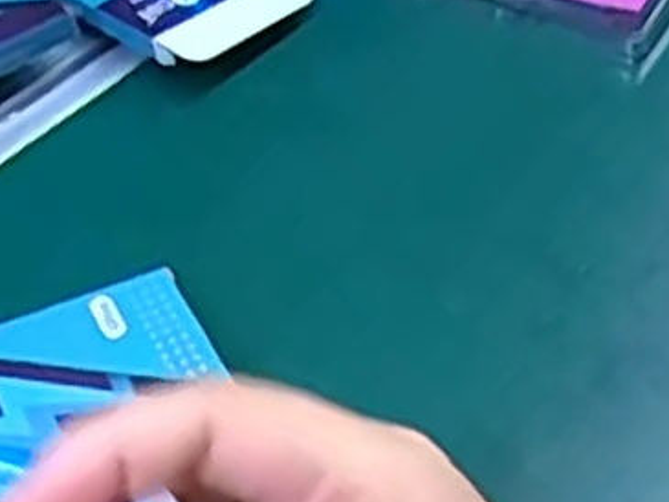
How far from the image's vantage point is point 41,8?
20.89 inches

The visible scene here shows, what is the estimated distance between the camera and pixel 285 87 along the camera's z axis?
523 millimetres

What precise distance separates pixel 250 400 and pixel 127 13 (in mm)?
336

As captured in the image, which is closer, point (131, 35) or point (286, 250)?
point (286, 250)

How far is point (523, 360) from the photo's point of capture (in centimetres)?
43.0

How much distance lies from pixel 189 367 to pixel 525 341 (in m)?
0.111

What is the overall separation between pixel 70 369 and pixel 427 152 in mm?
163

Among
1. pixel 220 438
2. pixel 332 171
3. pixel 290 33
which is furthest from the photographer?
pixel 290 33

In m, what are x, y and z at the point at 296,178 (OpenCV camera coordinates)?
(-0.014, -0.027, 0.492)

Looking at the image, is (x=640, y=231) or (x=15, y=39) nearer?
(x=640, y=231)

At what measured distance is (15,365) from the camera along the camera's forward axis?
421 millimetres

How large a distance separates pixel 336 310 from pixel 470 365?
0.052 m

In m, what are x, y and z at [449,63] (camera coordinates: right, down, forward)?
(0.048, -0.078, 0.537)

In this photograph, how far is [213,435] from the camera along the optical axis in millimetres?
227

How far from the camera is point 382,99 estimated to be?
519 millimetres

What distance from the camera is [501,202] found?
0.482m

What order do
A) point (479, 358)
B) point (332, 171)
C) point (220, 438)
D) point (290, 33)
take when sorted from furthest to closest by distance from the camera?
point (290, 33) > point (332, 171) > point (479, 358) > point (220, 438)

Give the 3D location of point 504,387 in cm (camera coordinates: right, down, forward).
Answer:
(5.7, 4.5, 42.4)

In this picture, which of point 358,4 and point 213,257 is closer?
point 213,257

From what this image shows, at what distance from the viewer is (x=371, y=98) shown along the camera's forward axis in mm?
520

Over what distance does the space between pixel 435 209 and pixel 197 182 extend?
90mm

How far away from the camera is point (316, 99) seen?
0.520 m

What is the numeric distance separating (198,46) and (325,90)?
0.172ft
